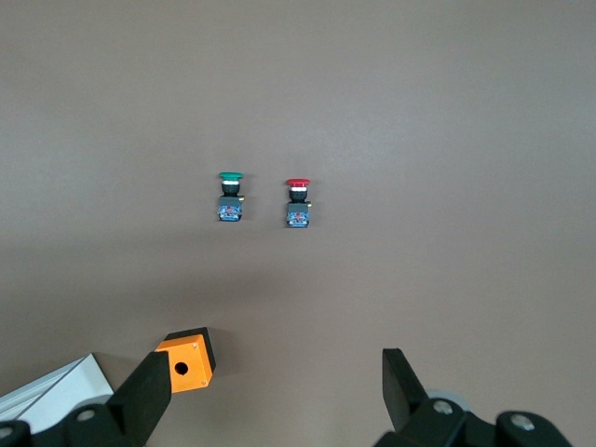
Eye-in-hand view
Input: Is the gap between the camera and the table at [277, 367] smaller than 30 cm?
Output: No
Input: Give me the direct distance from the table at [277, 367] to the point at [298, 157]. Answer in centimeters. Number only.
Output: 37
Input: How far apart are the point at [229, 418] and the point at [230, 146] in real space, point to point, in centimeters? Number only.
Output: 49
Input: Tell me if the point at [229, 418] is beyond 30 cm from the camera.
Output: Yes
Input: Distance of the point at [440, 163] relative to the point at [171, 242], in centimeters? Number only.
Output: 48
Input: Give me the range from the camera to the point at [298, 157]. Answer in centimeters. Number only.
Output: 60
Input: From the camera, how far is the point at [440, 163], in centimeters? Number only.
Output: 60
